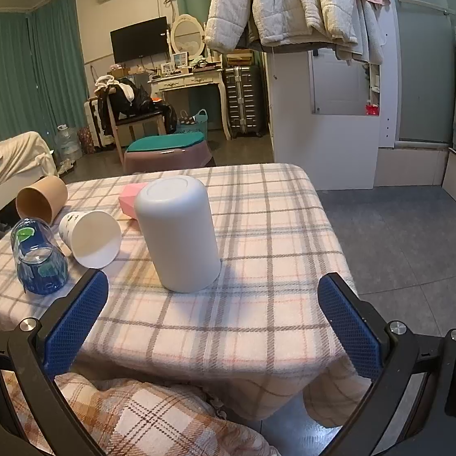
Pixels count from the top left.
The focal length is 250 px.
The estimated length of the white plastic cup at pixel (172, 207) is 116 millimetres.
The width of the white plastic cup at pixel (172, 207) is 64 millimetres.
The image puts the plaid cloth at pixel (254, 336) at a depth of 188 millimetres.
